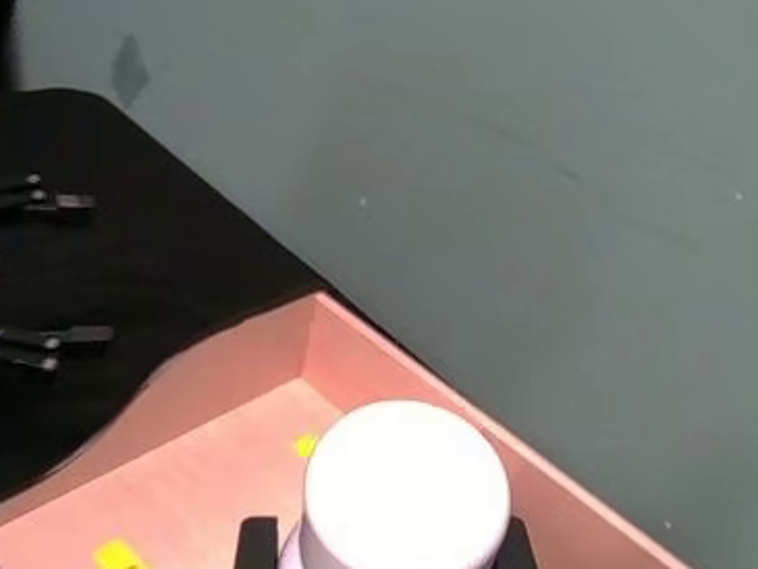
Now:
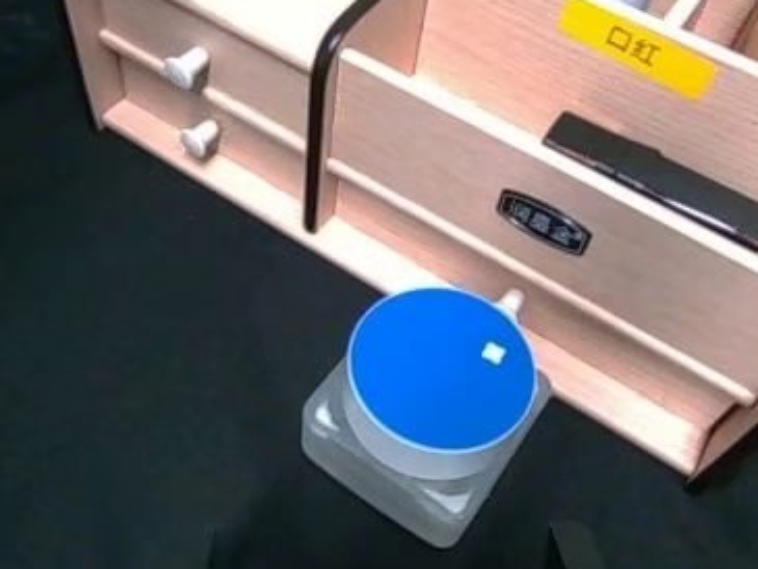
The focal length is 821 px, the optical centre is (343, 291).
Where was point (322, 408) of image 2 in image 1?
out of view
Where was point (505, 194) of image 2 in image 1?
out of view
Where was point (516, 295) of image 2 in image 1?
out of view
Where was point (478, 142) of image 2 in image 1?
out of view
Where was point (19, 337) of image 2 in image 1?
out of view
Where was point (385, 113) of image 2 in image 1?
out of view
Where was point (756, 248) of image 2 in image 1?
out of view
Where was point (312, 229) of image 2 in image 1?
out of view
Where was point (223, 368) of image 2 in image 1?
out of view
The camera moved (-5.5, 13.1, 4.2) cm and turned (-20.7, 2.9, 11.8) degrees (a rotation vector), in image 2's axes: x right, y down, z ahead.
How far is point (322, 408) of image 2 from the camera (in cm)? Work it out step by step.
Match in image 1: out of view, so can't triangulate
Estimated depth ≈ 24.4 cm
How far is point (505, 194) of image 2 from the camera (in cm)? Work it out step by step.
Match in image 1: out of view, so can't triangulate
Estimated depth ≈ 24.7 cm
